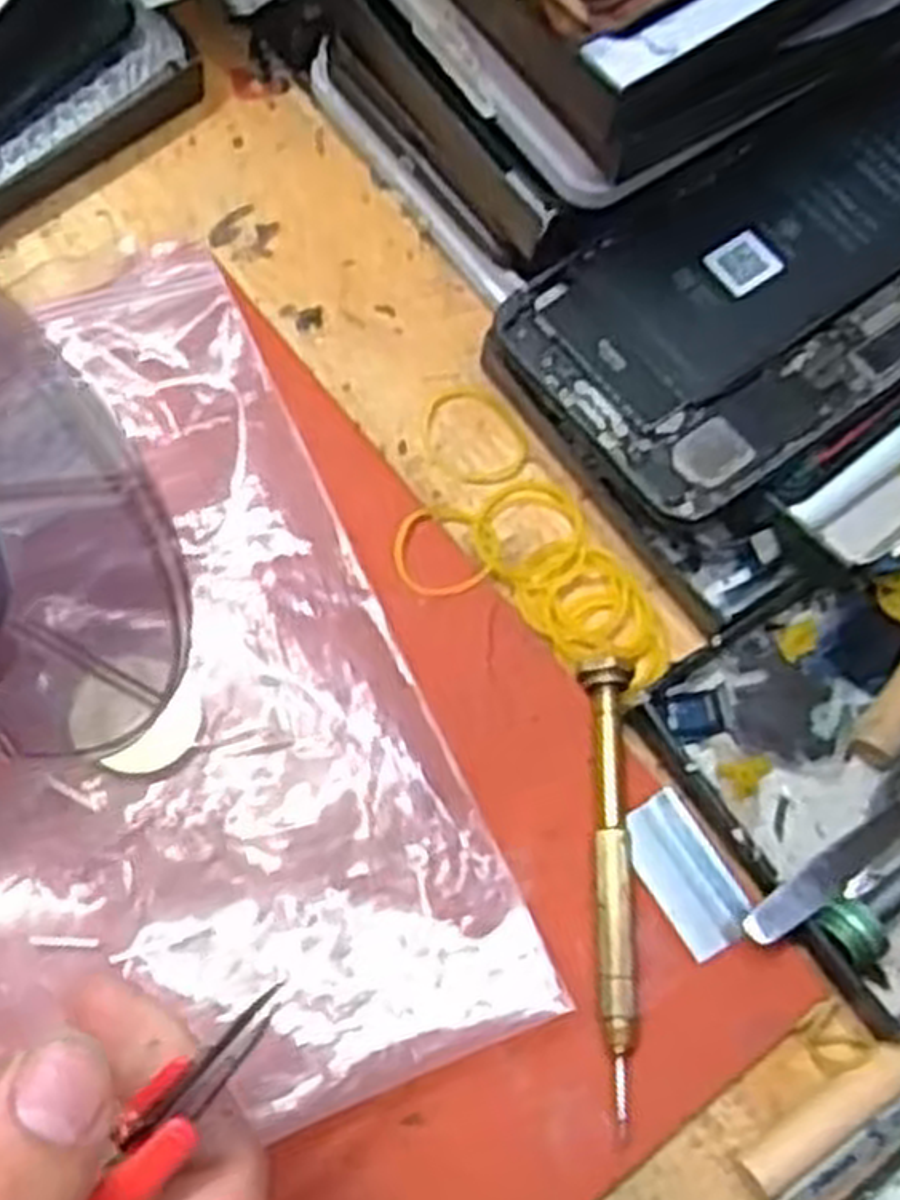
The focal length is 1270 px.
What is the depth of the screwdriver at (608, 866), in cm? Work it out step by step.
Opposite edges: (610, 657), (620, 1135)
Actual size across the view ≈ 11.2 cm
Size in pixels = √((620 − 610)² + (1135 − 657)²) = 478 px
Depth = focal length × actual size ÷ size in pixels = 1270 × 11.2 ÷ 478 = 29.8 cm
